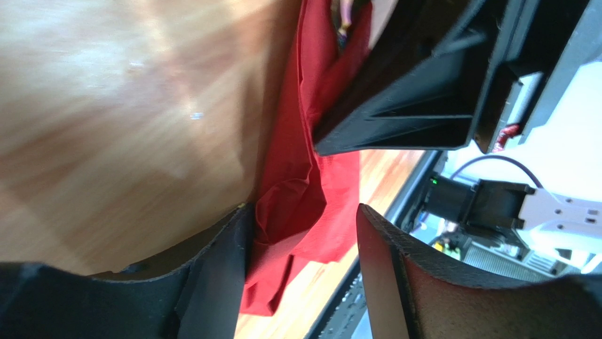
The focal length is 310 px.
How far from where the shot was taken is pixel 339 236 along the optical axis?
21.4 centimetres

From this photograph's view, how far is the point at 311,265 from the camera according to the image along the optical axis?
24.2cm

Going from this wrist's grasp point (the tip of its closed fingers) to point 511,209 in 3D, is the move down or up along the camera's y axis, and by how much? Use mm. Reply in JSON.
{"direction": "down", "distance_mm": 28}

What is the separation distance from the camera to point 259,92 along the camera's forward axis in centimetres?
13.2

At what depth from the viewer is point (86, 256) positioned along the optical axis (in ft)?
0.313

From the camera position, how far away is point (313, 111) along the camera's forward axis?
164 mm

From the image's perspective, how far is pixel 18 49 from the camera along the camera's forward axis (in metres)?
0.067

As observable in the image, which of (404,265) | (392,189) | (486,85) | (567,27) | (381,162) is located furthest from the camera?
(392,189)

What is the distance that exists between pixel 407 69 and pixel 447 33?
2.2 cm

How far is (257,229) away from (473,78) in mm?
123

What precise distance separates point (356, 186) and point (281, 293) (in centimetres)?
8.6

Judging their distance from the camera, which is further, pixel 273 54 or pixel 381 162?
pixel 381 162

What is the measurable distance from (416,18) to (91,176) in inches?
5.13

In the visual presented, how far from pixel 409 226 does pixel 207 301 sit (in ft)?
1.366

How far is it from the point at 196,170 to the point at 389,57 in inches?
3.76

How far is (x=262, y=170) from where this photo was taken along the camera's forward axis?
0.152 metres

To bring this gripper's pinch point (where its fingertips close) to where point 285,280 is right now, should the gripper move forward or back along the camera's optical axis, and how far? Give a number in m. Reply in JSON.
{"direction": "forward", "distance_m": 0.043}

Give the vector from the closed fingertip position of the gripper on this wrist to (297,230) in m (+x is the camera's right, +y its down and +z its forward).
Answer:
(-0.003, 0.010, 0.004)

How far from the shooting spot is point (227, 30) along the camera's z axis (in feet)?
0.357

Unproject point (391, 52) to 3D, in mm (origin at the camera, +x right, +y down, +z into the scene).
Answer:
(38, -53, 135)

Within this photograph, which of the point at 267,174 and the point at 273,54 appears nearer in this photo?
the point at 273,54

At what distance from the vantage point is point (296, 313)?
25.2 centimetres

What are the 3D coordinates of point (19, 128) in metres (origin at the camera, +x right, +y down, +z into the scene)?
(-0.068, -0.010, 0.072)

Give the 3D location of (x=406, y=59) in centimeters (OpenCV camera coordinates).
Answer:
(4.2, -4.7, 12.6)

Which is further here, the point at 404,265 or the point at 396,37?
the point at 396,37

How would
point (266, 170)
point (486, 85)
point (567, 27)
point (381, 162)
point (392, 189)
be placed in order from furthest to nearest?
point (392, 189), point (381, 162), point (266, 170), point (486, 85), point (567, 27)

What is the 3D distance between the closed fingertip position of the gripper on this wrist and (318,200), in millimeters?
10
